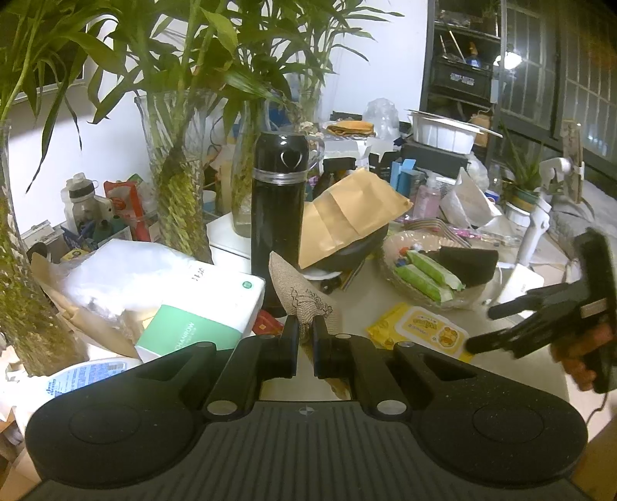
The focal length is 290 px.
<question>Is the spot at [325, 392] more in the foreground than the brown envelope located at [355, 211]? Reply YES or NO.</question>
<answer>YES.</answer>
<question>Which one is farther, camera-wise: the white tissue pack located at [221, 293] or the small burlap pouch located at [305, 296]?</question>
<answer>The white tissue pack.</answer>
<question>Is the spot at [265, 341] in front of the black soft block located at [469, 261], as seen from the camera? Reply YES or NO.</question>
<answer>YES.</answer>
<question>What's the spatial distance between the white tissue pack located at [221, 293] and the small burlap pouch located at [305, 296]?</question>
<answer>Approx. 16.4 cm.</answer>
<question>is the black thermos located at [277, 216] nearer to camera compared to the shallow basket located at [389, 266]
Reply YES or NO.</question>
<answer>YES.</answer>
